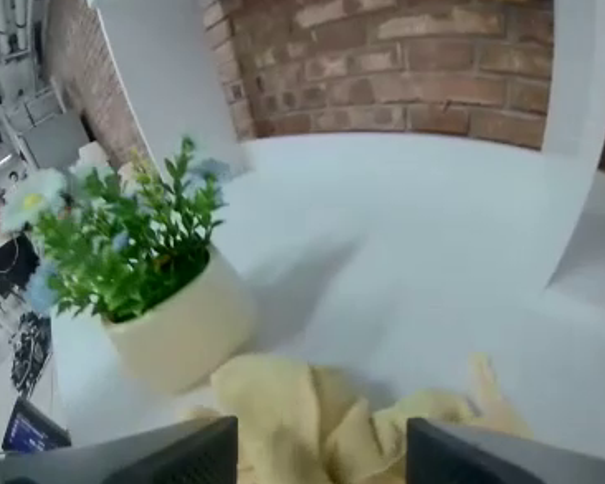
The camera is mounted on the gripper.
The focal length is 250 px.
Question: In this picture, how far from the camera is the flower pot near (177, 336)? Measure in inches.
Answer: 6.5 inches, roughly.

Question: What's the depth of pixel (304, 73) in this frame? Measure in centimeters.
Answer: Maybe 54.8 centimeters.

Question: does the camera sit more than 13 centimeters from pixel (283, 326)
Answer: Yes

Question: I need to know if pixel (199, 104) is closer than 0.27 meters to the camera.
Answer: No

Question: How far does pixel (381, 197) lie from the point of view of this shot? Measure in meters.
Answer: Looks like 0.389 meters.

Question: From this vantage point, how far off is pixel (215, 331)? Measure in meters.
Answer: I'd estimate 0.184 meters.

